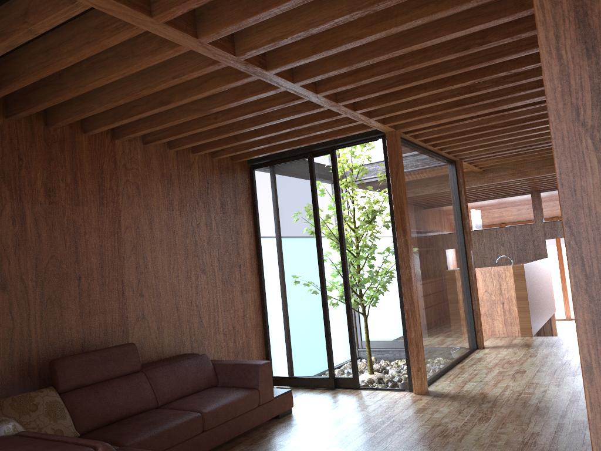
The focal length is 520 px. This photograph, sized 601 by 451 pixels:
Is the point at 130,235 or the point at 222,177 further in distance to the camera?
the point at 222,177

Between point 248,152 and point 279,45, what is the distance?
2.55 m

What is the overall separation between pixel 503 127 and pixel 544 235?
4742mm

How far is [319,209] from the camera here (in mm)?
5082

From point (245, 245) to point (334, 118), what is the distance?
1806mm

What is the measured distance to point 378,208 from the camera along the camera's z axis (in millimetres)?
6284

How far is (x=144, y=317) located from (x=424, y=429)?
2240mm

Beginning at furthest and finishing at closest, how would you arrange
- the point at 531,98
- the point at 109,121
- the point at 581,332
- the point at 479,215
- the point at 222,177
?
the point at 479,215 > the point at 222,177 > the point at 531,98 > the point at 109,121 > the point at 581,332

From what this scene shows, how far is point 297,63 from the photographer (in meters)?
2.87

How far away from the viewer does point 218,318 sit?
478cm

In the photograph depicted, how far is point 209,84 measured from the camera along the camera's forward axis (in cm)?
317

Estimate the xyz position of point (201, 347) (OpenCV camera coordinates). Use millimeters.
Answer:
(-940, 1045, 4554)

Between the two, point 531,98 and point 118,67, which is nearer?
point 118,67

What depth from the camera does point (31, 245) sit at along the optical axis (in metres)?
3.37

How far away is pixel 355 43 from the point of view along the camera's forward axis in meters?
2.68

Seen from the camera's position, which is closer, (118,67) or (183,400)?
(118,67)

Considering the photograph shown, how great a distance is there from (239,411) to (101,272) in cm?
142

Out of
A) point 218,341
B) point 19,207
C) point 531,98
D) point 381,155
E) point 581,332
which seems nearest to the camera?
point 581,332

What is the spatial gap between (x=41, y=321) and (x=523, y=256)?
7.95 metres

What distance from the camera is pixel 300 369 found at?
16.8ft

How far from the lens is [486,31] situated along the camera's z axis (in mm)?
2863

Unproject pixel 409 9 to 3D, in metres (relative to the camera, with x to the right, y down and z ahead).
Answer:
(0.49, -1.05, 2.51)

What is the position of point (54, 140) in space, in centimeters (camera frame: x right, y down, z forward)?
(-176, -61, 359)
